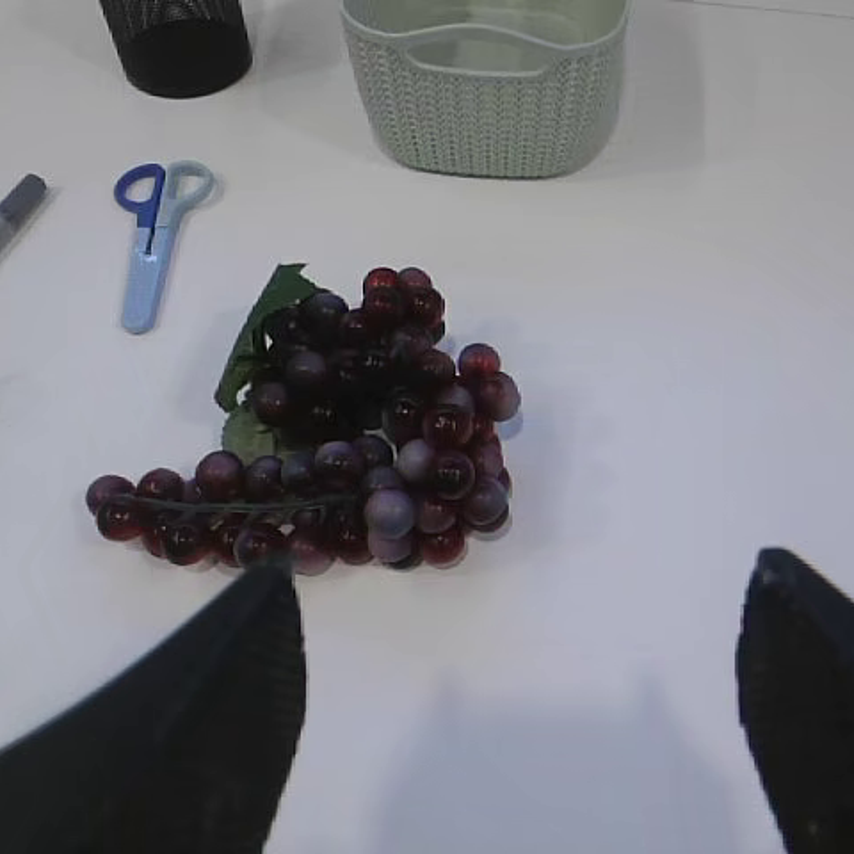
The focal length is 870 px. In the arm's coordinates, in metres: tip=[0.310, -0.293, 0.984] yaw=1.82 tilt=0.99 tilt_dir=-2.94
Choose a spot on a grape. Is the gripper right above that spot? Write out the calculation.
Grape: at (337, 438)
Where the gripper would land: (471, 802)
Gap right in the image ≈ -0.058 m
Gap up in the image ≈ 0.138 m
Image right, in the arm's axes = (cos(yaw), sin(yaw)) = (cos(1.82), sin(1.82)) = (-0.247, 0.969)
Image up, in the arm's axes = (-sin(yaw), cos(yaw)) = (-0.969, -0.247)
Move = gap right × image right + gap up × image up = -0.058 × (-0.247, 0.969) + 0.138 × (-0.969, -0.247) = (-0.119, -0.090) m
Goal = tip + move = (0.310, -0.293) + (-0.119, -0.090) = (0.191, -0.383) m
Distance to move = √((-0.119)² + (-0.090)²) = 0.149 m
Lined up (within 0.02 m)? 0.149 ≥ 0.02, so no
